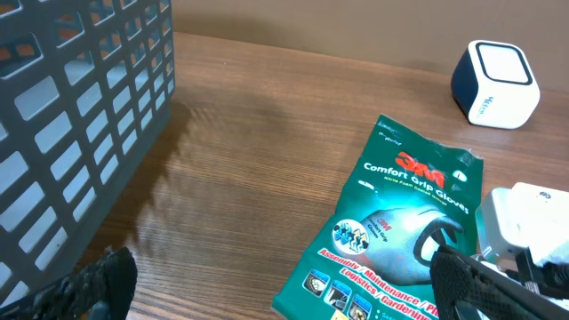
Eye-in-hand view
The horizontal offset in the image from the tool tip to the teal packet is 12.2 cm right.
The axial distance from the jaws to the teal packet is 16.5 cm.
